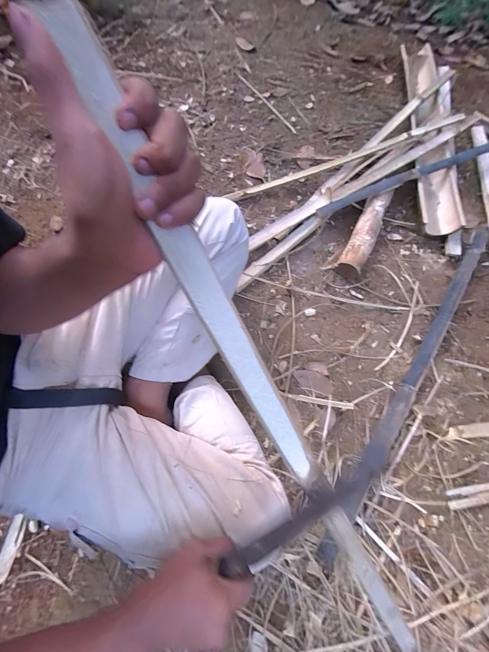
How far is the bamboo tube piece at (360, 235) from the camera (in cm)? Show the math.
Edge pixels: (388, 191), (344, 278)
Real size ≈ 26.0 cm
Size in the image = √((388 − 344)² + (278 − 191)²) = 97 px
Focal length ≈ 280 px
Distance = focal length × real size / size in the image = 280 × 26.0 / 97 = 75.1 cm
